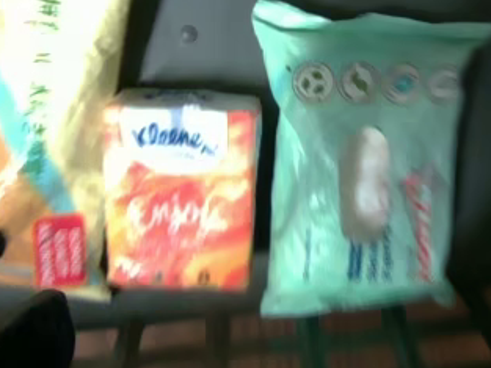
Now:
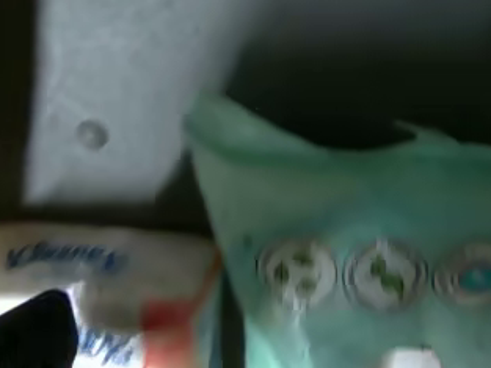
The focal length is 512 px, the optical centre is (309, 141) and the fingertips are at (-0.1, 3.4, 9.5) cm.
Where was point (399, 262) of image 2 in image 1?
[365, 73]
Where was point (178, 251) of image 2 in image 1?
[238, 97]
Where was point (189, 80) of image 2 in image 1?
[244, 4]
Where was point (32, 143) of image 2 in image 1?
[151, 41]
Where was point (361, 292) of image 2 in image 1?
[347, 91]
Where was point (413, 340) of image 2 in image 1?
[367, 121]
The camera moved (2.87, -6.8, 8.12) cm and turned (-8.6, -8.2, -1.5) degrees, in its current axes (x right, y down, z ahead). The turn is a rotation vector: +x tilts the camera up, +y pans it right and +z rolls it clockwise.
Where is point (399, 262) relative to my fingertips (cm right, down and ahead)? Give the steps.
In image 1: (365, 73)
Lens distortion: small
Corrected for the turn = (365, 73) rotated by (8.6, 8.2, 1.5) degrees = (447, -8)
Parallax in y = -8 - 262 = -270 px
Pixels from centre = -8 - 141 = -149 px
Depth = (focal length * move down - pixels from centre * move ahead) / parallax = (512 * (-6.8) - (-149) * 8.12) / (-270) = (-3481.6 - (-1209.88)) / (-270) = -2271.72 / (-270) = 8.4 cm
Right of the camera = (x - centre x) * depth / focal length = (399 - 309) * 8.4 / 512 = 1.5 cm
Down from the camera = (y - centre y) * depth / focal length = (262 - 141) * 8.4 / 512 = 2.0 cm
Offset = (right, down, depth) - fingertips = (1.5, 2.0, 8.4) - (-0.1, 3.4, 9.5) = (1.6, -1.4, -1.1) cm
Is that point where the fingertips would close? maybe
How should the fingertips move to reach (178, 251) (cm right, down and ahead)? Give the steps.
In image 1: (238, 97)
Lens distortion: small
Corrected for the turn = (238, 97) rotated by (8.6, 8.2, 1.5) degrees = (313, 18)
Parallax in y = 18 - 251 = -233 px
Pixels from centre = 18 - 141 = -123 px
Depth = (focal length * move down - pixels from centre * move ahead) / parallax = (512 * (-6.8) - (-123) * 8.12) / (-233) = (-3481.6 - (-998.76)) / (-233) = -2482.84 / (-233) = 10.7 cm
Right of the camera = (x - centre x) * depth / focal length = (178 - 309) * 10.7 / 512 = -2.7 cm
Down from the camera = (y - centre y) * depth / focal length = (251 - 141) * 10.7 / 512 = 2.3 cm
Offset = (right, down, depth) - fingertips = (-2.7, 2.3, 10.7) - (-0.1, 3.4, 9.5) = (-2.6, -1.1, 1.2) cm
Is that point where the fingertips would close? maybe
